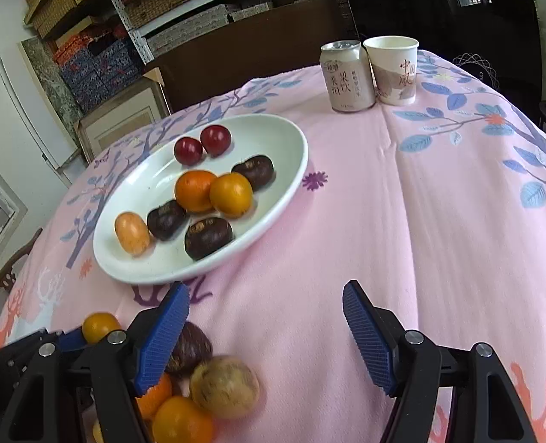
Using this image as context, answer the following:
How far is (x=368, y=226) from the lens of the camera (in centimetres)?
19.4

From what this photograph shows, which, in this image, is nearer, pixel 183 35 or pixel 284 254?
pixel 284 254

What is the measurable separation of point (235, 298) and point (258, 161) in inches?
5.18

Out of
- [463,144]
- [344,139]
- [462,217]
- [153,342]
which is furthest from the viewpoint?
[344,139]

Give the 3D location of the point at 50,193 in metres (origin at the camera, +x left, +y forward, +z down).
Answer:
(1.199, 1.040, -0.144)

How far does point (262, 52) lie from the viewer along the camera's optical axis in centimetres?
92.1

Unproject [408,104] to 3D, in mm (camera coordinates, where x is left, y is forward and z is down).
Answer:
(-179, 289, -153)

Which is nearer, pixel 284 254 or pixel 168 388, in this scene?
pixel 168 388

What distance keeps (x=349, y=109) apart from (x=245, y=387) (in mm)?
328

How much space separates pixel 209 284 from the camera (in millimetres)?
206

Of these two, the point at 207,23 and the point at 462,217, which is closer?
the point at 462,217

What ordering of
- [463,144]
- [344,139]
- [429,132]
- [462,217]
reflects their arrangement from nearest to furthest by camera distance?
[462,217] → [463,144] → [429,132] → [344,139]

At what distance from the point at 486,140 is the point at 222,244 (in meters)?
0.273

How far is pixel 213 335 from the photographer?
175 mm

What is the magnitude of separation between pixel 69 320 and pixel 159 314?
10.11 inches

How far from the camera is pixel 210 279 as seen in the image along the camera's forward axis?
0.209 m

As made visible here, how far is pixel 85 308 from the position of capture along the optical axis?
23.1 cm

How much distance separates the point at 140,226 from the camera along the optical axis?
234 mm

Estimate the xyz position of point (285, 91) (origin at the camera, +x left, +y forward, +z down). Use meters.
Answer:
(-0.024, 0.425, -0.229)

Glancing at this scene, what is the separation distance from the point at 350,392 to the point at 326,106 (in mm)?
355

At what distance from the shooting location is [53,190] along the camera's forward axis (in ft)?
3.482

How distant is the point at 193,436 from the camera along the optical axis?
106 millimetres

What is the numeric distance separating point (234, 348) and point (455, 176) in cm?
22.4
